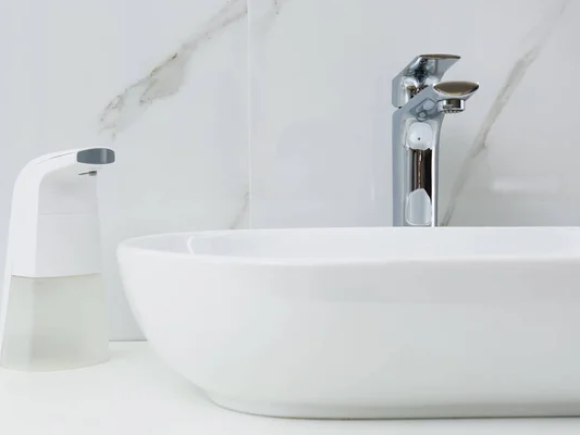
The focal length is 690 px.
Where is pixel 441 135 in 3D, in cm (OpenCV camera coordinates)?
(18, -10, 82)

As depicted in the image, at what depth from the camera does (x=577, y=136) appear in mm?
827

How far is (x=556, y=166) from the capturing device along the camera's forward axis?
2.70 feet

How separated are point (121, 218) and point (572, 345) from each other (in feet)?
1.67

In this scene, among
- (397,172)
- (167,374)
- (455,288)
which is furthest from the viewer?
(397,172)

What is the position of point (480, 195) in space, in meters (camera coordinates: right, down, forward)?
(0.22, -0.03, 0.81)

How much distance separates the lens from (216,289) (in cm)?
41

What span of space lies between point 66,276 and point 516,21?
1.92 ft

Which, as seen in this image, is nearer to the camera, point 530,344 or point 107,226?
point 530,344

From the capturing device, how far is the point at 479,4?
814 mm

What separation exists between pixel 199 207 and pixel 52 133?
179 mm

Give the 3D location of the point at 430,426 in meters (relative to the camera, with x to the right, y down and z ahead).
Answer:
(0.09, 0.13, 0.44)

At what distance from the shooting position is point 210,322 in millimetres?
414

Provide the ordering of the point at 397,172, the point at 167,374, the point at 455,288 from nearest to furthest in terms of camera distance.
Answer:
1. the point at 455,288
2. the point at 167,374
3. the point at 397,172

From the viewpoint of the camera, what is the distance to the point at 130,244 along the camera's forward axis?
562 mm

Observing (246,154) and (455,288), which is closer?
(455,288)

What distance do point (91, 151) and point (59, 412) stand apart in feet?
0.71

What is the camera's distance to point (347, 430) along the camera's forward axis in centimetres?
43

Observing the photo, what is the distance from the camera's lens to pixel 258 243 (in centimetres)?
70

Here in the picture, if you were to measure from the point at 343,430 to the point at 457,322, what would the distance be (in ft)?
0.34

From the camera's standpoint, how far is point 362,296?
393 mm

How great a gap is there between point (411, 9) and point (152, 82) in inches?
12.2

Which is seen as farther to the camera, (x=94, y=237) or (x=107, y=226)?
(x=107, y=226)
